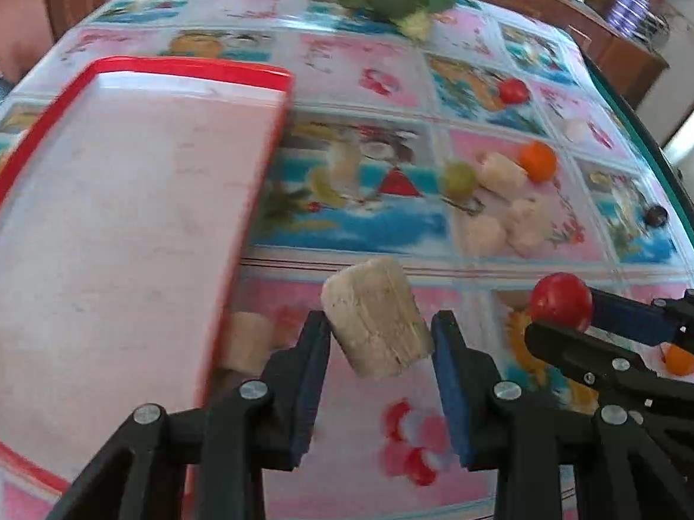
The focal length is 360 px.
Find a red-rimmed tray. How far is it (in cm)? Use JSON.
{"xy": [80, 304], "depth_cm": 14.5}
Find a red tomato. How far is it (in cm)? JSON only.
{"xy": [559, 299], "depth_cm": 14.4}
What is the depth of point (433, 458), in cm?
15.0
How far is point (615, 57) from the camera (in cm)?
111.7
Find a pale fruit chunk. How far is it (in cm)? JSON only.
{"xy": [369, 304], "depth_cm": 10.8}
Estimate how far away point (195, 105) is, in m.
0.250
